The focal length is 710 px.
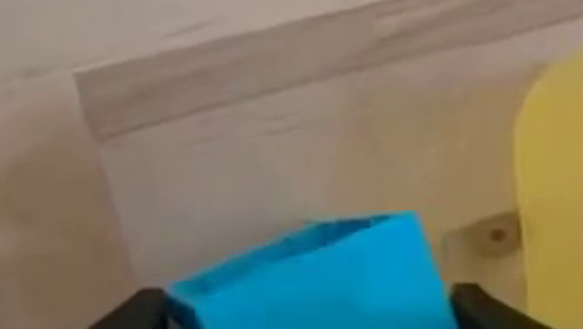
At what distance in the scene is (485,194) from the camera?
0.445 ft

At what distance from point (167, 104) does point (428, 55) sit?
0.050 meters

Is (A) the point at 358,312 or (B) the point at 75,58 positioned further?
(B) the point at 75,58

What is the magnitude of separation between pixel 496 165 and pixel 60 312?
8.3 cm

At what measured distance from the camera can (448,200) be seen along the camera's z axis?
0.436 ft

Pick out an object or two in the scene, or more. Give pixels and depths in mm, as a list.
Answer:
- small blue block (307, 327): 86 mm

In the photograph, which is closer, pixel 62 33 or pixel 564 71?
pixel 62 33

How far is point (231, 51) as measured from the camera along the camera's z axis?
0.121 m

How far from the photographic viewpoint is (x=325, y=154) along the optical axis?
125 millimetres

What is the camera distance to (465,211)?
0.439 ft

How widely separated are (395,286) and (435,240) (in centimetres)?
4.3

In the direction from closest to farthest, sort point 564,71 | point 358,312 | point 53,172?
point 358,312, point 53,172, point 564,71

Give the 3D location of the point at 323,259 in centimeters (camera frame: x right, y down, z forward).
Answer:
(0.4, 1.2, 8.9)

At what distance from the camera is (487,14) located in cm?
13.9

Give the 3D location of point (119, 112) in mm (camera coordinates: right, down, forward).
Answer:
(-28, -8, 114)

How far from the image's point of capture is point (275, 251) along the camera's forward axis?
11.5 cm

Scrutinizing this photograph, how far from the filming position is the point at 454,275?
132 millimetres

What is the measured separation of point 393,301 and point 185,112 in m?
0.049
